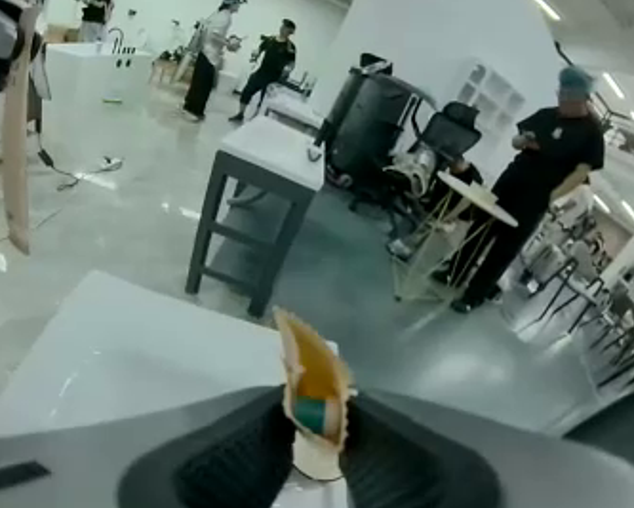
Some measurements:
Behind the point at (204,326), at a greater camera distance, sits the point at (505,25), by 2.09 meters.
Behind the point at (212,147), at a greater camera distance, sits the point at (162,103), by 0.51 meters.
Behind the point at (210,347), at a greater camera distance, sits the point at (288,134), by 0.99 meters.
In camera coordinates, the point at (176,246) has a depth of 1.55 meters.
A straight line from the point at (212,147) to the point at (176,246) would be 1.68 meters long.
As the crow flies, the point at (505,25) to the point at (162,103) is 4.49 meters.
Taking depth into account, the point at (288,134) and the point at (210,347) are 1.22 meters apart.
